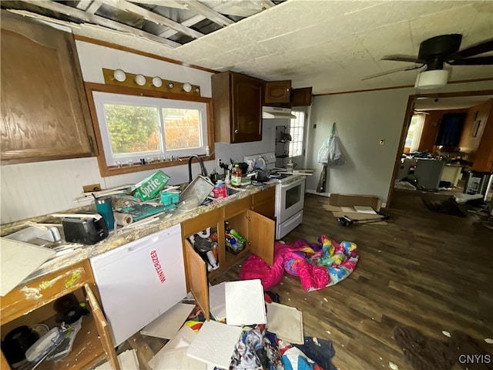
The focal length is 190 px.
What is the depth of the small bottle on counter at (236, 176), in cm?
222.6
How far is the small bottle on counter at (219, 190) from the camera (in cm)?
189.9
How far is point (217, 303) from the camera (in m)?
1.754
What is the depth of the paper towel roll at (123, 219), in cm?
133.6
